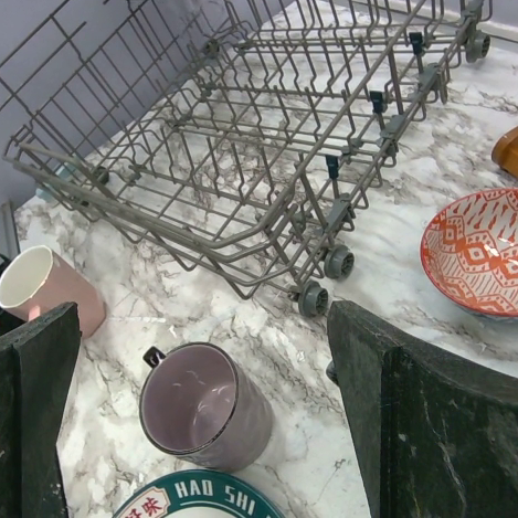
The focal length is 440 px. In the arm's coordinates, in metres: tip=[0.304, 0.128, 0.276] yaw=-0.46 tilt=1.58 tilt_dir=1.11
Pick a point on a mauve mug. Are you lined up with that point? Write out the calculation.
Mauve mug: pixel (205, 415)
Going straight down, the gripper lands at: (350, 477)
Gap right in the image ≈ -0.123 m
Gap up in the image ≈ 0.066 m
Image right, in the arm's axes = (cos(yaw), sin(yaw)) = (cos(-0.46), sin(-0.46)) = (0.896, -0.444)
Image up, in the arm's axes = (-sin(yaw), cos(yaw)) = (0.444, 0.896)
Move = gap right × image right + gap up × image up = -0.123 × (0.896, -0.444) + 0.066 × (0.444, 0.896) = (-0.081, 0.114) m
New position = tip + move = (0.304, 0.128) + (-0.081, 0.114) = (0.223, 0.242) m
Distance to move = √((-0.081)² + 0.114²) = 0.140 m
Lined up (within 0.02 m)? 0.140 ≥ 0.02, so no
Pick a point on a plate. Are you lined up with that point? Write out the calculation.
Plate: pixel (189, 493)
Going straight down, the gripper lands at: (350, 477)
Gap right in the image ≈ -0.131 m
Gap up in the image ≈ -0.002 m
Image right, in the arm's axes = (cos(yaw), sin(yaw)) = (cos(-0.46), sin(-0.46)) = (0.896, -0.444)
Image up, in the arm's axes = (-sin(yaw), cos(yaw)) = (0.444, 0.896)
Move = gap right × image right + gap up × image up = -0.131 × (0.896, -0.444) + (-0.002) × (0.444, 0.896) = (-0.118, 0.056) m
New position = tip + move = (0.304, 0.128) + (-0.118, 0.056) = (0.186, 0.184) m
Distance to move = √((-0.118)² + 0.056²) = 0.131 m
Lined up (within 0.02 m)? 0.131 ≥ 0.02, so no
